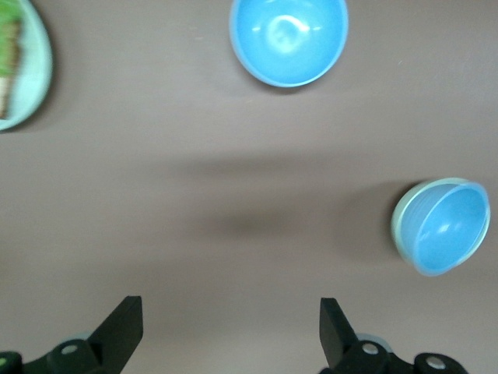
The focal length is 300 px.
Along the direction of approach, how far does the brighter blue bowl at (288, 42) lie ahead of the tips? (in centimeters) Answer in JSON. Answer: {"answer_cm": 25.2}
From the wrist camera, does the brighter blue bowl at (288, 42) show up left or right of the gripper? Answer in JSON. Answer: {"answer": "right"}
